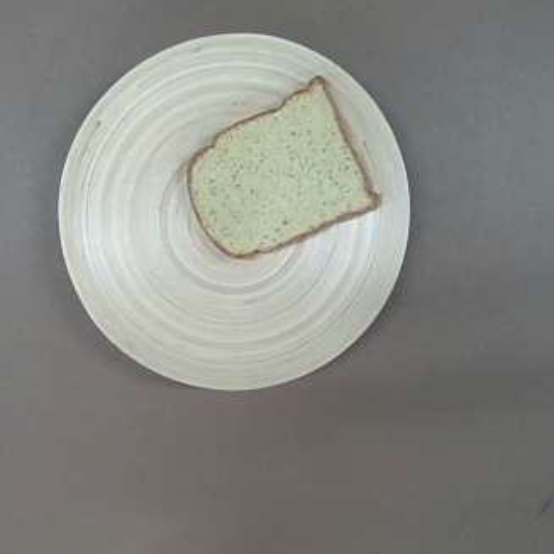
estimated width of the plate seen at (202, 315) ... 30.0 centimeters
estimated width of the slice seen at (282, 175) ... 14.0 centimeters
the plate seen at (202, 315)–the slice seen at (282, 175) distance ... 14.3 centimeters
